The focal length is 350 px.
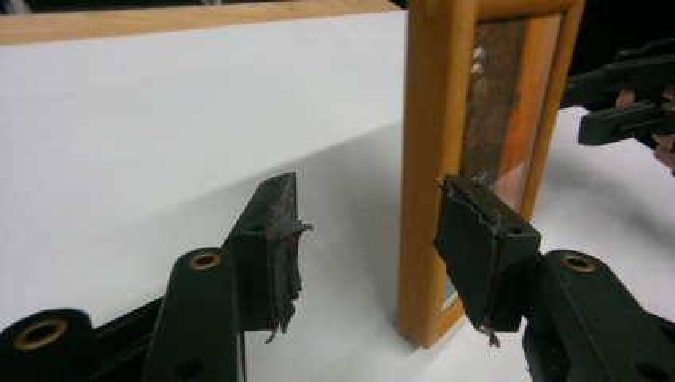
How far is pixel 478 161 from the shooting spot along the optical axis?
167mm

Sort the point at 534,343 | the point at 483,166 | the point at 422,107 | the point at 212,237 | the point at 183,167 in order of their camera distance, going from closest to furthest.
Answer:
the point at 534,343 → the point at 422,107 → the point at 483,166 → the point at 212,237 → the point at 183,167

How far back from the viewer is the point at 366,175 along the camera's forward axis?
0.895 feet

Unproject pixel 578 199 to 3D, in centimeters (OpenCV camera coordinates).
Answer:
(23.4, 0.9, 33.0)

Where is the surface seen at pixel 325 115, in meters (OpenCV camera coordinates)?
(-0.009, -0.068, 0.313)

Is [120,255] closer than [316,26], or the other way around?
[120,255]

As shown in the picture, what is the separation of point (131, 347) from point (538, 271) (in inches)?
3.15

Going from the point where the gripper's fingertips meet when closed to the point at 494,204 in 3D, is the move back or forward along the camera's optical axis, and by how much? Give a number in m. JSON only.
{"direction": "back", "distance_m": 0.029}

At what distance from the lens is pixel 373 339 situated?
0.611 feet

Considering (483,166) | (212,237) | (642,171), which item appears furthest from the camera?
(642,171)

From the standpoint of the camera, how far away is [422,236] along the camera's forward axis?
0.492 ft

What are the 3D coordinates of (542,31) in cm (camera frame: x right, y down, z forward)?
(10.6, -8.2, 17.5)

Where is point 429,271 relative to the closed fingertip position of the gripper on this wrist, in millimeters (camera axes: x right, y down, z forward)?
(32, 31, 46)

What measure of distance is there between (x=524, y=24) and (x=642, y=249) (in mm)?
265

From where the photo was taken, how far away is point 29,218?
18.2 cm

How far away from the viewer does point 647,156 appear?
432mm

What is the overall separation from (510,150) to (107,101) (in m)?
0.28

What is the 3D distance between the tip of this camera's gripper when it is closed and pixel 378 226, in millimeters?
132

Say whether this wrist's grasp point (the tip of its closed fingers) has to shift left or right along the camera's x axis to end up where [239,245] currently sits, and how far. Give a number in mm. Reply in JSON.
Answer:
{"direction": "left", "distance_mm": 31}

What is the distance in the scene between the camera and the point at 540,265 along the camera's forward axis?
71mm

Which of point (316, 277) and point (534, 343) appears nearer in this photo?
point (534, 343)

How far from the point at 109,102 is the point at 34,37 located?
13.9 cm

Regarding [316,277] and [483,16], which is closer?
[483,16]

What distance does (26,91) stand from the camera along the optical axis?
24.2 cm

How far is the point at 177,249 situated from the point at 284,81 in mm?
201

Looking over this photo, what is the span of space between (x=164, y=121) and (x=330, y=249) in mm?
157

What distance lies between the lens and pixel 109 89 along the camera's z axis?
0.27 metres
